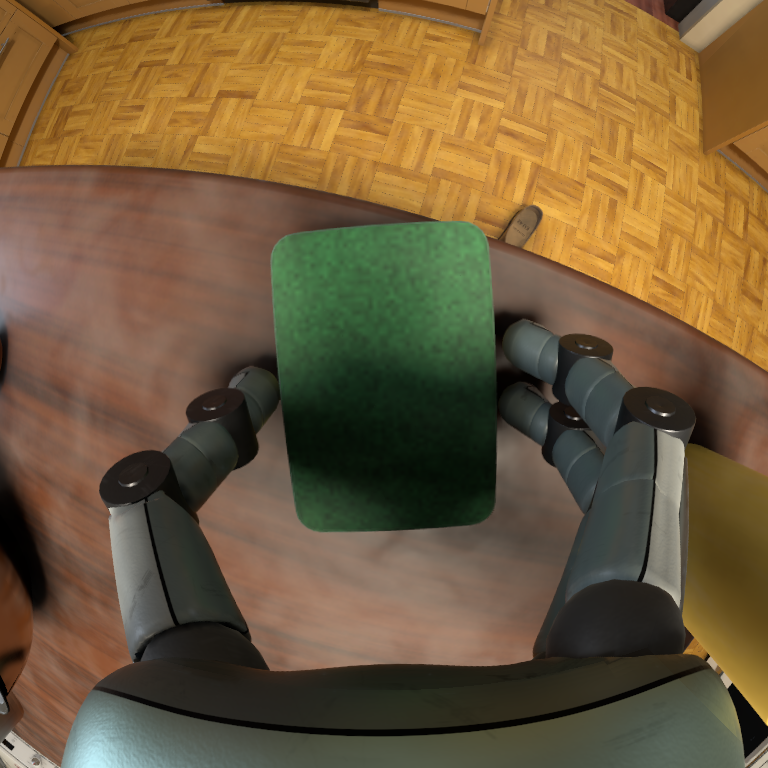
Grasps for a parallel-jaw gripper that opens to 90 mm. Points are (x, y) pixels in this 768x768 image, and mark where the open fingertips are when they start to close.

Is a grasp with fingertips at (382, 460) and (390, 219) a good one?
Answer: No

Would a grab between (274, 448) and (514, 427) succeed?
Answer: Yes

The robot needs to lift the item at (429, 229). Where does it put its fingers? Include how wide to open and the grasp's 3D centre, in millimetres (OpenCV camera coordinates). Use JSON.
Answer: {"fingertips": [[268, 383], [508, 368]], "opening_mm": 86, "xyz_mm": [1, -3, 136]}

